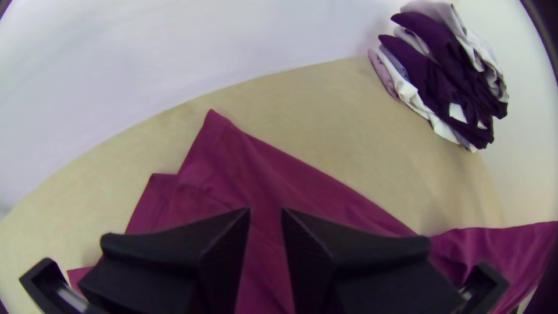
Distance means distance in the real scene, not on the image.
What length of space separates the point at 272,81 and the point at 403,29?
11.79 inches

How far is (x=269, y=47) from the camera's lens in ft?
1.006

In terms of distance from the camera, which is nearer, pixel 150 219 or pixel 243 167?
pixel 150 219

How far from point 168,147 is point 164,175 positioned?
0.028 m

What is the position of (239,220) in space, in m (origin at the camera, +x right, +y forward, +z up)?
(-0.010, 0.077, -0.023)

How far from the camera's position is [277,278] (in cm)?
13.8

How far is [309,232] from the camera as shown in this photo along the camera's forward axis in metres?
0.063

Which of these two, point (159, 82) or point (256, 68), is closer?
point (159, 82)

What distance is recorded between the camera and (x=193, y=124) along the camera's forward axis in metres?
0.189

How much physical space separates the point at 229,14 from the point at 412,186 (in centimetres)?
33.3

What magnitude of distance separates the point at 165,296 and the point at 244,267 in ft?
0.382

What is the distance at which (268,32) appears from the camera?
0.918 feet

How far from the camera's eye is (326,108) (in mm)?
233

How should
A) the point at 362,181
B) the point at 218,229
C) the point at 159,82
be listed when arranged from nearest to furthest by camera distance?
the point at 218,229 → the point at 362,181 → the point at 159,82

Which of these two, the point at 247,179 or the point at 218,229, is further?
the point at 247,179

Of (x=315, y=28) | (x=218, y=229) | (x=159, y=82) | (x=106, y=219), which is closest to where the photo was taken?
(x=218, y=229)

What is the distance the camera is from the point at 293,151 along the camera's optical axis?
0.640ft

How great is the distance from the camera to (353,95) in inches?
10.19

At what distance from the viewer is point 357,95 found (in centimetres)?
26.1

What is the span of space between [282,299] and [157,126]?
0.196 meters

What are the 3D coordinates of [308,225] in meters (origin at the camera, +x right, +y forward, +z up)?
(0.016, 0.069, -0.024)

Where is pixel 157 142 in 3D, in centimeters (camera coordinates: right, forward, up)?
(-10.3, 17.3, 1.7)

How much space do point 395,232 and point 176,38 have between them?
1.133 feet
